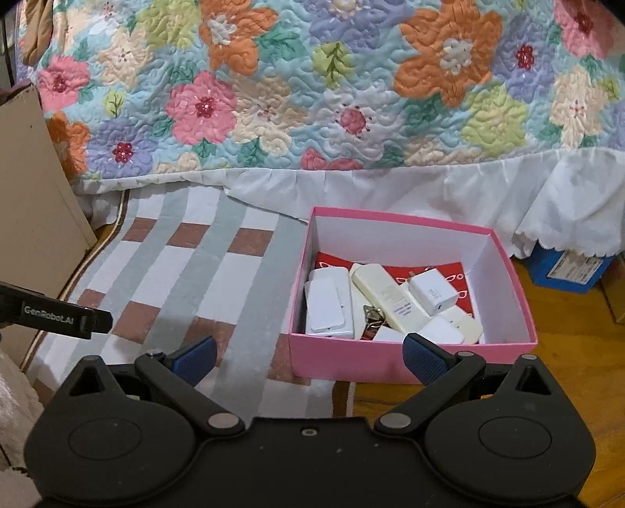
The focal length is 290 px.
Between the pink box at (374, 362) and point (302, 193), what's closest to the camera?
the pink box at (374, 362)
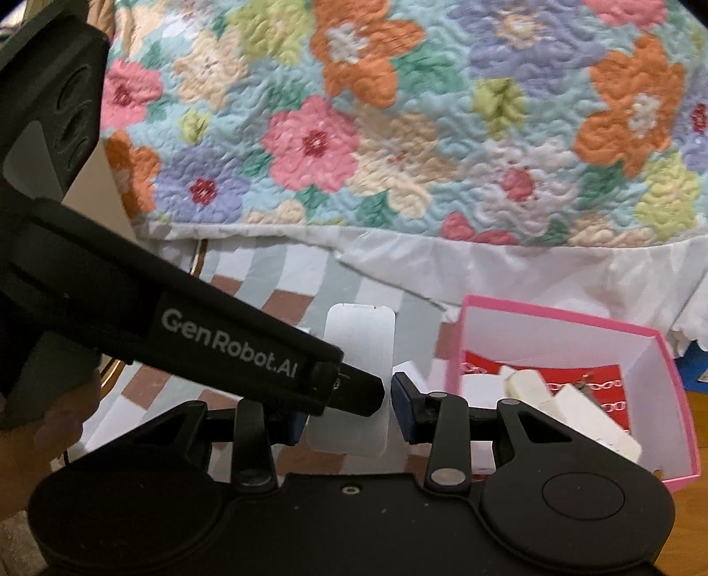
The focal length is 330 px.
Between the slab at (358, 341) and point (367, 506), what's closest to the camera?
point (367, 506)
